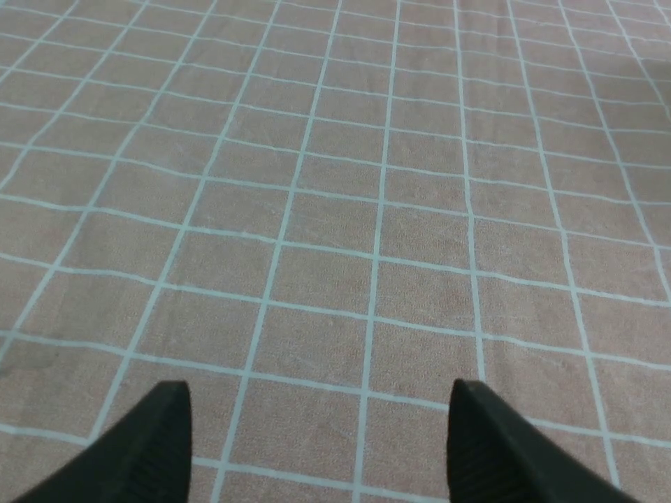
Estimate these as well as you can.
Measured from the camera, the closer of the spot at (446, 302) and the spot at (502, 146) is the spot at (446, 302).
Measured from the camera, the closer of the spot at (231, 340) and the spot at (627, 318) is the spot at (231, 340).
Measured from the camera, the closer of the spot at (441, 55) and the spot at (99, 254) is the spot at (99, 254).
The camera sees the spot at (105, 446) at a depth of 87 mm.
